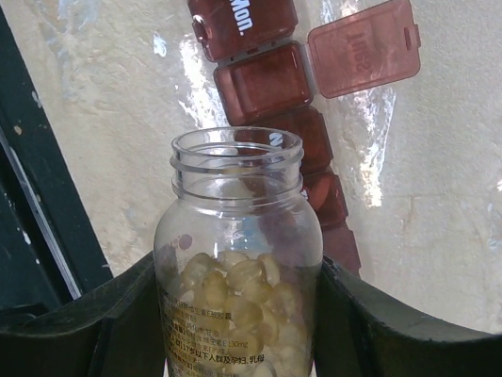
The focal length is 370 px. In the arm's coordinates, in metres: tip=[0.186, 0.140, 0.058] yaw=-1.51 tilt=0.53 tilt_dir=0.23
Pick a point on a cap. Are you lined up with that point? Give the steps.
Cap: pixel (241, 13)
Where the gripper would land: (240, 253)
Gap right in the picture ≈ -0.003 m
Gap up in the picture ≈ 0.090 m
Picture right, in the arm's axes = (cos(yaw), sin(yaw)) = (cos(-1.51), sin(-1.51)) = (0.061, -0.998)
Picture up, in the arm's axes = (-sin(yaw), cos(yaw)) = (0.998, 0.061)
Move = gap right * picture right + gap up * picture up = -0.003 * (0.061, -0.998) + 0.090 * (0.998, 0.061) = (0.090, 0.008) m
Goal = tip + move = (0.186, 0.140) + (0.090, 0.008) = (0.276, 0.148) m
Distance to move = sqrt(0.090^2 + 0.008^2) = 0.090 m
Lined up (within 0.02 m)? 0.090 >= 0.02, so no
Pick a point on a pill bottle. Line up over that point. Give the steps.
Pill bottle: pixel (239, 236)
Where the gripper would land: (240, 253)
Gap right in the picture ≈ 0.005 m
Gap up in the picture ≈ 0.028 m
Picture right, in the arm's axes = (cos(yaw), sin(yaw)) = (cos(-1.51), sin(-1.51)) = (0.061, -0.998)
Picture up, in the arm's axes = (-sin(yaw), cos(yaw)) = (0.998, 0.061)
Move = gap right * picture right + gap up * picture up = 0.005 * (0.061, -0.998) + 0.028 * (0.998, 0.061) = (0.028, -0.003) m
Goal = tip + move = (0.186, 0.140) + (0.028, -0.003) = (0.214, 0.137) m
Distance to move = sqrt(0.028^2 + (-0.003)^2) = 0.028 m
Lined up before the move (within 0.02 m)? 0.028 >= 0.02, so no
